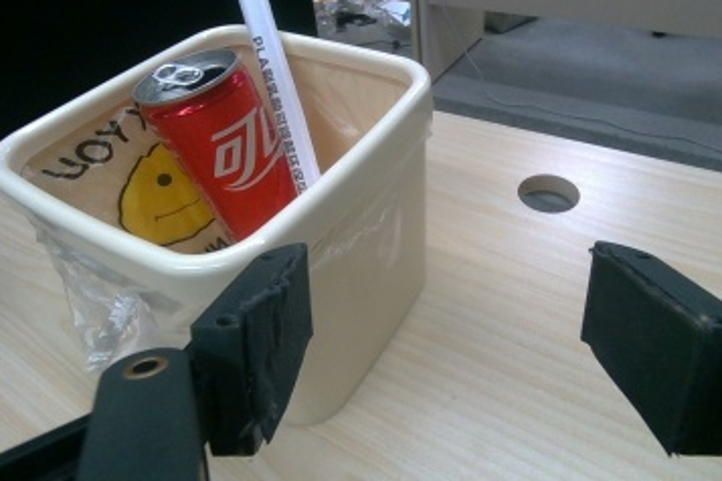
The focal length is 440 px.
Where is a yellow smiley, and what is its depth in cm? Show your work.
Position in the image: (166, 203)
Endpoints: (132, 171), (183, 239)
Size in the image = √((183 − 132)² + (239 − 171)²) = 85 px
Physical size ≈ 5.5 cm
Depth = focal length × physical size / size in the image = 440 × 5.5 / 85 = 28.5 cm
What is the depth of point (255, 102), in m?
0.226
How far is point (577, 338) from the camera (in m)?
0.271
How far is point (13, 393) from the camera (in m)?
0.277
